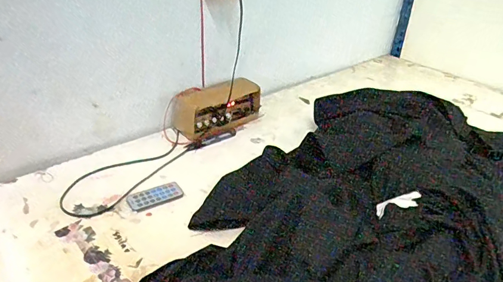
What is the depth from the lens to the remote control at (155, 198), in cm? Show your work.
Edge pixels: (127, 204), (181, 188)
True size parallel to the image plane ≈ 9.2 cm
Apparent size = √((181 - 127)² + (204 - 188)²) = 56 px
Focal length ≈ 390 px
Depth = focal length × true size / apparent size = 390 × 9.2 / 56 = 64.1 cm
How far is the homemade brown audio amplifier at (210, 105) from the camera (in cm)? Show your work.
Edge pixels: (171, 122), (260, 94)
True size parallel to the image plane ≈ 20.0 cm
Apparent size = √((260 - 171)² + (122 - 94)²) = 93 px
Depth = focal length × true size / apparent size = 390 × 20.0 / 93 = 83.9 cm
